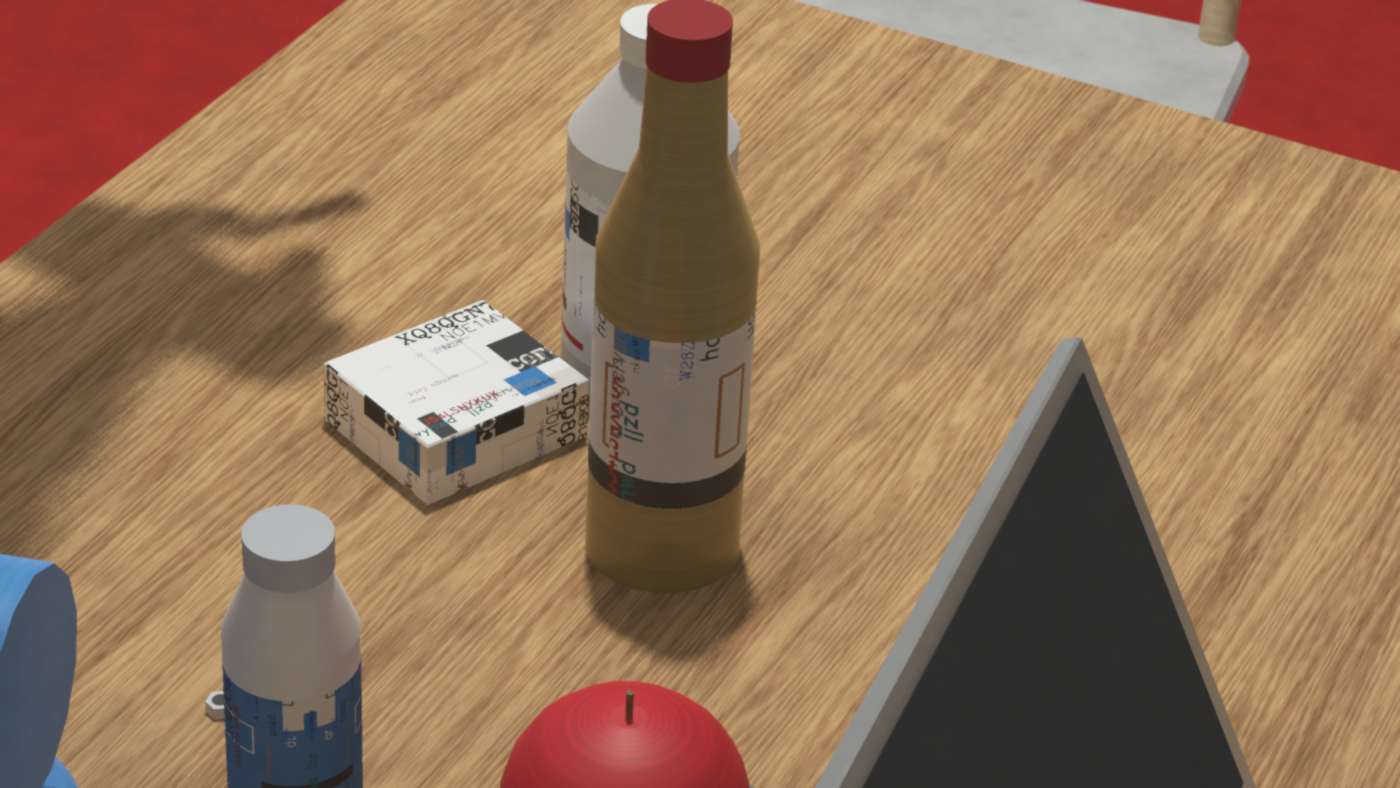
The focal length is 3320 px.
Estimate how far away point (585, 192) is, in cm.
131.6
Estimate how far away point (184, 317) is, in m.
1.401
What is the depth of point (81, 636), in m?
1.226
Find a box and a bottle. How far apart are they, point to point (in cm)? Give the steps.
Box: at (455, 401), depth ≈ 131.0 cm
Bottle: at (673, 325), depth ≈ 119.4 cm
Difference across the image ≈ 9.1 cm
Depth difference = 131.0 - 119.4 = 11.6 cm
Straight-line distance = √(difference across the image² + depth difference²) = √(9.1² + 11.6²) = 14.7 cm
